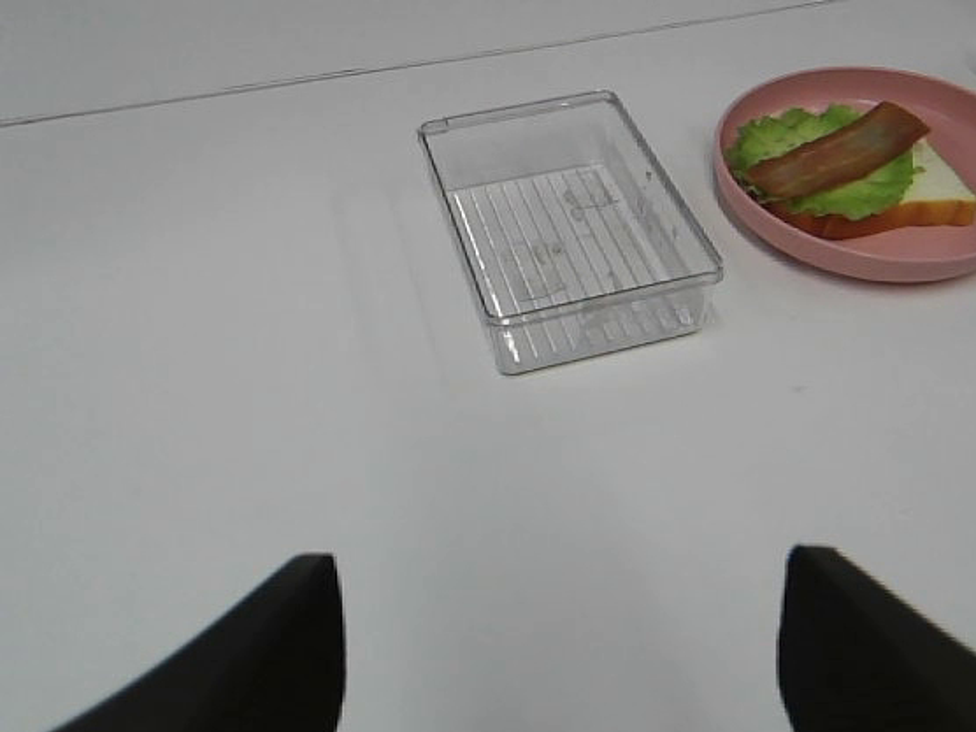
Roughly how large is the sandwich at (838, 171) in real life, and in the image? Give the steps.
True size ≈ 13.6 cm
Edges: (738, 182), (942, 160)
Size in pixels = √((942 − 738)² + (182 − 160)²) = 205 px
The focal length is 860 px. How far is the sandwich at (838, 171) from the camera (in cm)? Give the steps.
Depth = focal length × true size ÷ size in pixels = 860 × 13.6 ÷ 205 = 57.1 cm
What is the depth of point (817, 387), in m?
0.47
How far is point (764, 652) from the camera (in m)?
0.37
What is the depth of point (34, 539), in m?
0.41
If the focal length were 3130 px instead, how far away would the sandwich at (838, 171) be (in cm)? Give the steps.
Depth = focal length × true size ÷ size in pixels = 3130 × 13.6 ÷ 205 = 207.6 cm
